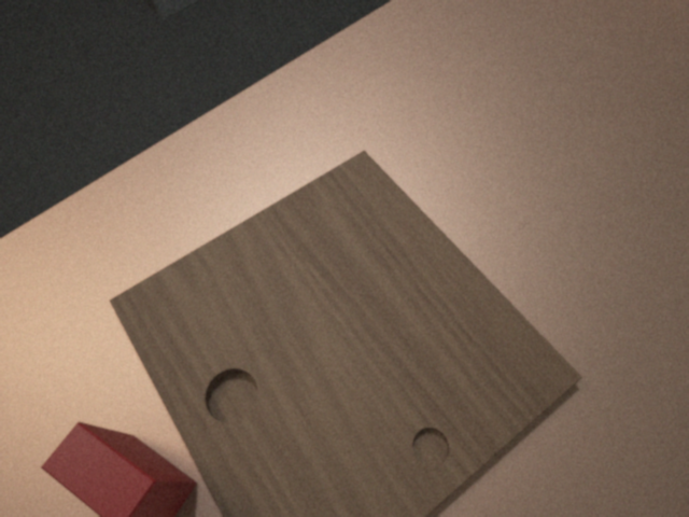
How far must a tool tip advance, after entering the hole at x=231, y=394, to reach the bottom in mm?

8

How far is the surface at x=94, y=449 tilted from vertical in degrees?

90

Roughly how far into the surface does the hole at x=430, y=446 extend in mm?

5

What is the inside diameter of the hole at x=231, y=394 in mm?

27

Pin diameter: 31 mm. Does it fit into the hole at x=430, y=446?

Nope.

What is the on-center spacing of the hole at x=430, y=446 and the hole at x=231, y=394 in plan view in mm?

101

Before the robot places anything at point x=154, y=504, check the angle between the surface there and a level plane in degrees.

90

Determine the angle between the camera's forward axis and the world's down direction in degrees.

27

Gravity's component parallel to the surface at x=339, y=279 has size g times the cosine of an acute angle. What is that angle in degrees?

90

